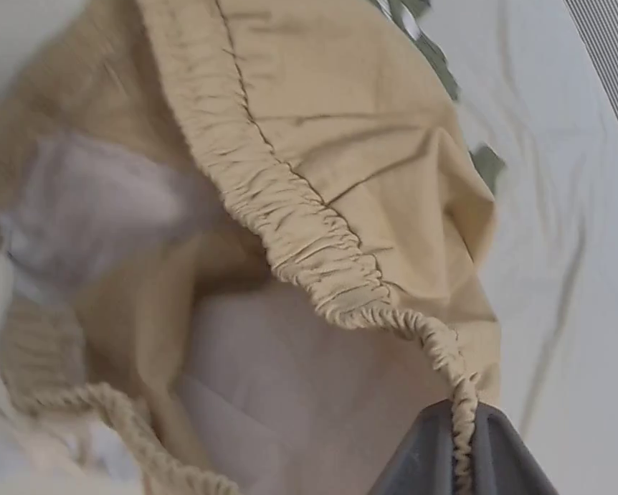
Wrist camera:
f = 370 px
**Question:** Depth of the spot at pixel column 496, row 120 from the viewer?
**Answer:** Somewhere near 42.0 cm.

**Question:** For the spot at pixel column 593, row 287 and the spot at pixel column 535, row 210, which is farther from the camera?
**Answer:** I'd go with the spot at pixel column 593, row 287.

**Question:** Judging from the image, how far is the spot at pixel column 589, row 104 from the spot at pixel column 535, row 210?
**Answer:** They're about 49.9 cm apart.

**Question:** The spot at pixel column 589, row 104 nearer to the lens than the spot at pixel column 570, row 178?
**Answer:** no

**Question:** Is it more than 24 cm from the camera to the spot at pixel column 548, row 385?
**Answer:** yes

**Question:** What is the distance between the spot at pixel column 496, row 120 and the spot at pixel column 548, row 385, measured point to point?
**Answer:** Just about 37.2 cm.

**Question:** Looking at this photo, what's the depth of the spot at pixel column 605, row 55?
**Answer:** About 90.9 cm from the camera.

